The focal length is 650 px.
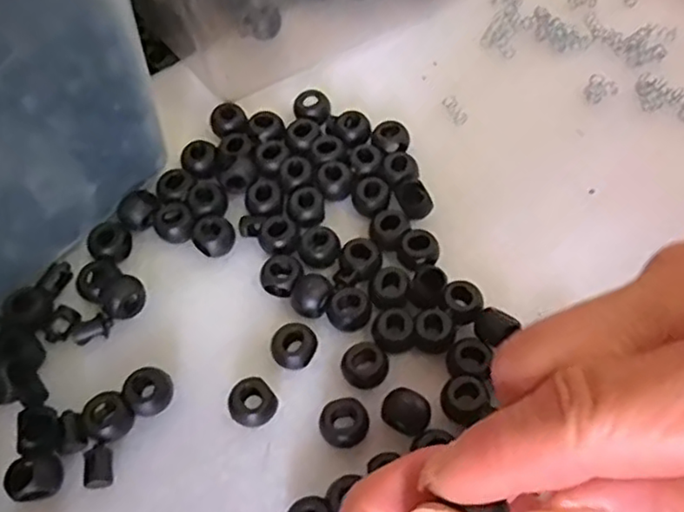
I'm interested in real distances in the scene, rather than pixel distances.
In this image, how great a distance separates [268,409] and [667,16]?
1.078 feet

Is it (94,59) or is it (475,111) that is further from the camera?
(475,111)

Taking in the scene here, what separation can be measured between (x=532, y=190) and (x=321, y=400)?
0.147 m

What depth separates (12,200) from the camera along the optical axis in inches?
10.13

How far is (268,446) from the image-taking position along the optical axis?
0.259 metres

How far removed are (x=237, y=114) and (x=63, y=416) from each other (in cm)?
16.7

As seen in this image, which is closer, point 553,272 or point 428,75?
point 553,272

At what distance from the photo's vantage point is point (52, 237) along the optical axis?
29.4 centimetres

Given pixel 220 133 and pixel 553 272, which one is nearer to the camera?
pixel 553 272

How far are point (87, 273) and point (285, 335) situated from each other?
0.329 feet

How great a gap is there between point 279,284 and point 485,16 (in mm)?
223

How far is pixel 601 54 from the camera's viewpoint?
0.370 meters

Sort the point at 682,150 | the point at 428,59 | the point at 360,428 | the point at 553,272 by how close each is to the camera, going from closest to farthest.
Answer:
the point at 360,428, the point at 553,272, the point at 682,150, the point at 428,59

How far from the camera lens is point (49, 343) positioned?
0.954 feet

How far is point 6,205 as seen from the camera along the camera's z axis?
10.06 inches

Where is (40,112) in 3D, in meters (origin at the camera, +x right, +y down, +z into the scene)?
(-0.110, -0.052, 0.242)

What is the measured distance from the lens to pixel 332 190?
313 mm

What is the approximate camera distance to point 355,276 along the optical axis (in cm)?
28.4

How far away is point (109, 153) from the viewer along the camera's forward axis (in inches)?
11.17

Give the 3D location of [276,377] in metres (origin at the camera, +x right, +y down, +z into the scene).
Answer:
(-0.027, 0.051, 0.274)

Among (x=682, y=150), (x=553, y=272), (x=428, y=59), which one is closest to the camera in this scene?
(x=553, y=272)

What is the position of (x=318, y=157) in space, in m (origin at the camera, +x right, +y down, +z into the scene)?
(-0.011, -0.049, 0.321)

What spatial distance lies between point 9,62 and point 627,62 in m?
0.315
